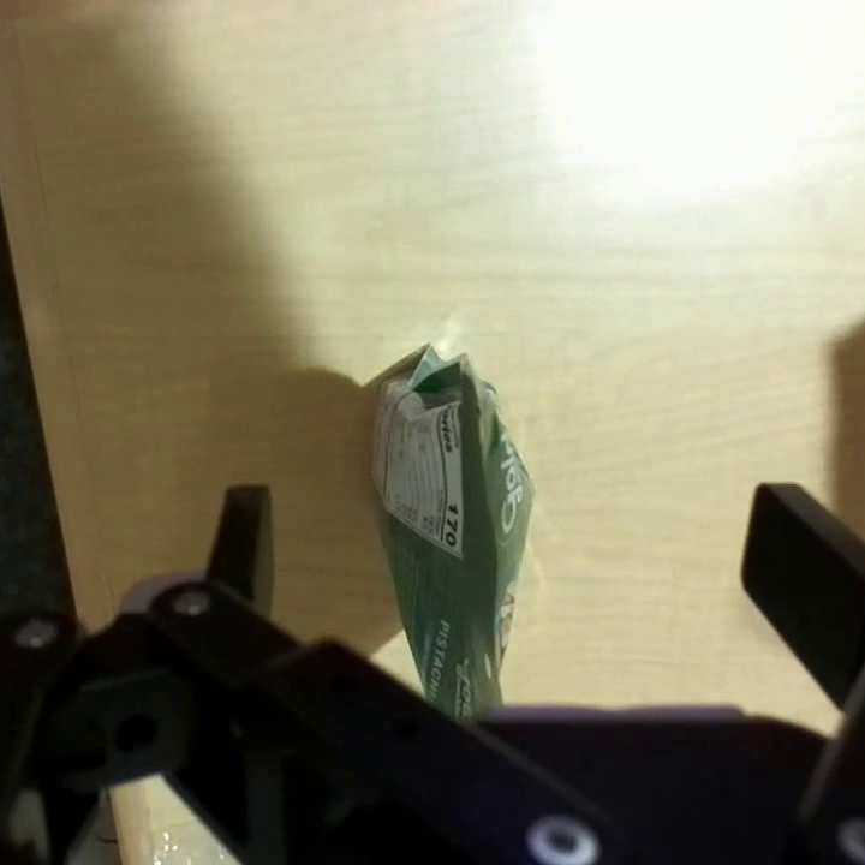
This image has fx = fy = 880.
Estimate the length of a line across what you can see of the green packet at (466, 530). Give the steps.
Physical size ≈ 5.1 cm
Endpoints: (383, 539), (527, 524)
Apparent size = √((527 - 383)² + (539 - 524)²) = 145 px
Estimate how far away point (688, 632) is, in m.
0.416
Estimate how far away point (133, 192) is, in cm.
37.3
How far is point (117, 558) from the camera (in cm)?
41.9
